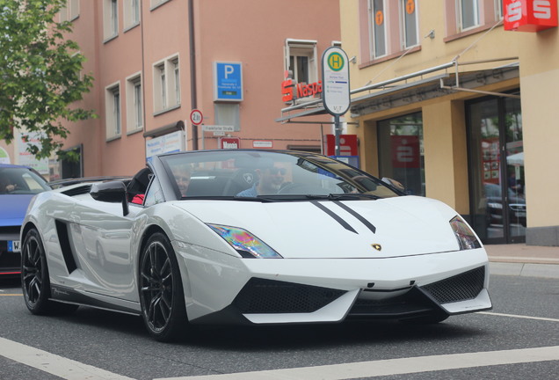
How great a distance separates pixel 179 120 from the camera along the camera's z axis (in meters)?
29.2

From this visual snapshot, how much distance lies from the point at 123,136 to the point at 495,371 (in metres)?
29.7

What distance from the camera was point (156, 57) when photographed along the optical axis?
102 ft

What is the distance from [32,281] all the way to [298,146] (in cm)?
2175

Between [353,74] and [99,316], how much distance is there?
16.3 metres

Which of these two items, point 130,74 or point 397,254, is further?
point 130,74

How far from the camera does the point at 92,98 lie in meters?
35.8

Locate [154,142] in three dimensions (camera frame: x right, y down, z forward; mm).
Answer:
(-3792, -1450, 30609)

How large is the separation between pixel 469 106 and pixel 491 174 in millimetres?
1481

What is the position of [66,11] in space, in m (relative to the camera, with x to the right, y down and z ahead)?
(-8.18, -6.83, 38.81)

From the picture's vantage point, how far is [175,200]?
617 cm

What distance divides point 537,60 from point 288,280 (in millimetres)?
13064

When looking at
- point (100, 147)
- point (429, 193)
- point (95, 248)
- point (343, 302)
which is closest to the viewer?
point (343, 302)

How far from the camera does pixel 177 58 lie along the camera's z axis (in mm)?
29797

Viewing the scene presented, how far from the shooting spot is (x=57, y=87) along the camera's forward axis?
32875 mm

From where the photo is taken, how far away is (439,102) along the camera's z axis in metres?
20.8

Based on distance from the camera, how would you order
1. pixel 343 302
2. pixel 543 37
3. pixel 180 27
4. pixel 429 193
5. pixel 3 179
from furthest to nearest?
pixel 180 27
pixel 429 193
pixel 543 37
pixel 3 179
pixel 343 302

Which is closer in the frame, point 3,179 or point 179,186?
point 179,186

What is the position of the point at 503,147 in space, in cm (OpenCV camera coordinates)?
(430, -82, 1945)

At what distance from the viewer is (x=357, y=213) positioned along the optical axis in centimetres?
594

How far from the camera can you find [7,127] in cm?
3177

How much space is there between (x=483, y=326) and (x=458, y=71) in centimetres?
1212

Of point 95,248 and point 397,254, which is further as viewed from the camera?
point 95,248
